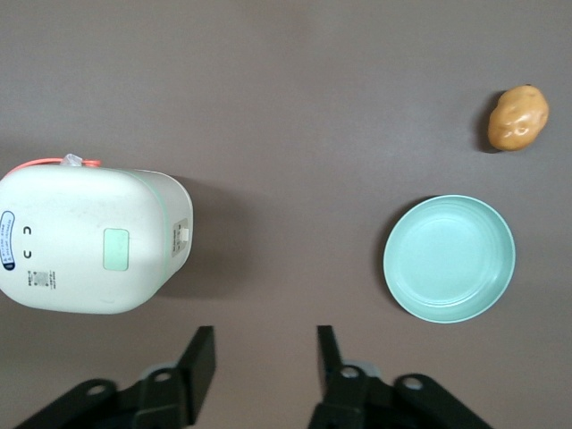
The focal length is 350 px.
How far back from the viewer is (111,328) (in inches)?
22.14

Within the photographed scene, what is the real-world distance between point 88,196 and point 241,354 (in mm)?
352

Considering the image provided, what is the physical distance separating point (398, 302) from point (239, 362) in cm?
27.4

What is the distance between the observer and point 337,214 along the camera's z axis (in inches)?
21.10

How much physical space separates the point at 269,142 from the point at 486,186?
1.118 ft

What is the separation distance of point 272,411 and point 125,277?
0.369 meters

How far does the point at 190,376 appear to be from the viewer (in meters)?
0.112

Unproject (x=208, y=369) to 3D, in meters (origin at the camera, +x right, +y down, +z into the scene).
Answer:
(-0.032, 0.062, 0.136)

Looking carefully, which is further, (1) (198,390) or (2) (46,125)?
(2) (46,125)

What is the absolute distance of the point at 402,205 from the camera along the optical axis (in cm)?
53.3

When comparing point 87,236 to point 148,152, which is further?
point 148,152

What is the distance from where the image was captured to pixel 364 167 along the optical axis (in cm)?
52.7

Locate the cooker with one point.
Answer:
[54, 242]

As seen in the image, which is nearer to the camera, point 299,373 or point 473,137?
point 473,137

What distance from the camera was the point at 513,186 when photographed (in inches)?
20.76

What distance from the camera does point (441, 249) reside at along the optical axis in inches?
20.93

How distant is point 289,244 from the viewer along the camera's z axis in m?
0.542

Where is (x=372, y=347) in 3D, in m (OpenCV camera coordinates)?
(0.135, 0.216, 0.561)
